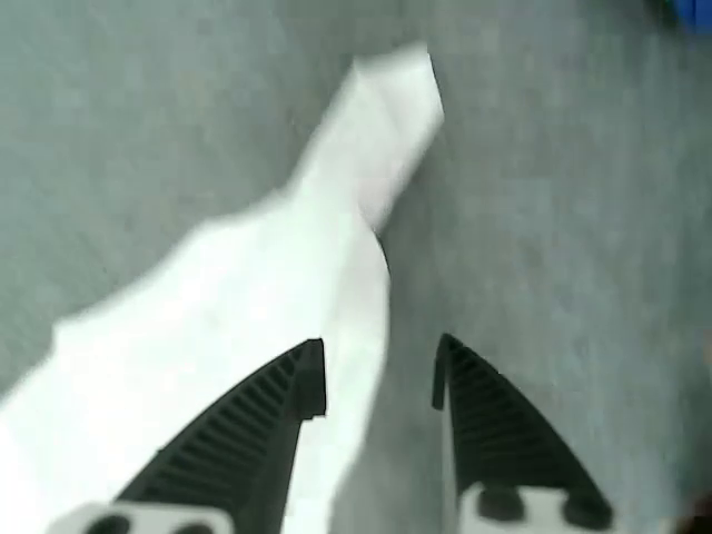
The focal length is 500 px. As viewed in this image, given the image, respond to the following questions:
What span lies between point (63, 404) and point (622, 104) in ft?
1.20

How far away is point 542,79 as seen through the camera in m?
0.27

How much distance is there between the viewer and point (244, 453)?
91 millimetres

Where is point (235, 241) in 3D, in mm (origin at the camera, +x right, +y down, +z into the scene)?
(-70, -16, 296)

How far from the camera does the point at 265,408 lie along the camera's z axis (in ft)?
0.34

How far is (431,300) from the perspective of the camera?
27.9 cm

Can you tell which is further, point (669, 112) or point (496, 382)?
point (669, 112)

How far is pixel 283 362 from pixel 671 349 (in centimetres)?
23.0

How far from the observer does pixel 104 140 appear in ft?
1.02

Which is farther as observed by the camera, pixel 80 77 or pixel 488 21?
pixel 80 77

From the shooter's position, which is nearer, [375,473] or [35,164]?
[375,473]

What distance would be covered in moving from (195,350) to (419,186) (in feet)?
0.53

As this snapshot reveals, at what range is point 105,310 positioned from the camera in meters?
0.31

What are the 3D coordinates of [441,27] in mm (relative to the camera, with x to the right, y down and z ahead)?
(49, -135, 283)

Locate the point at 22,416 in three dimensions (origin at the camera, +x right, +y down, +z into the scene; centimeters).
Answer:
(-20.6, 9.2, 31.2)

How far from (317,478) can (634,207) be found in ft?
0.75

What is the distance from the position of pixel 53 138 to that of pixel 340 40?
0.19 meters

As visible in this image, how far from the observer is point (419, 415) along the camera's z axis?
279 mm

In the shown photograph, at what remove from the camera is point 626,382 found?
26.4cm

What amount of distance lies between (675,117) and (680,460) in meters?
0.18

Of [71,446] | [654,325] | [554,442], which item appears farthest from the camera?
[71,446]

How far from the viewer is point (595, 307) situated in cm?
26.7

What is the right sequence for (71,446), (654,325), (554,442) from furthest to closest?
(71,446)
(654,325)
(554,442)
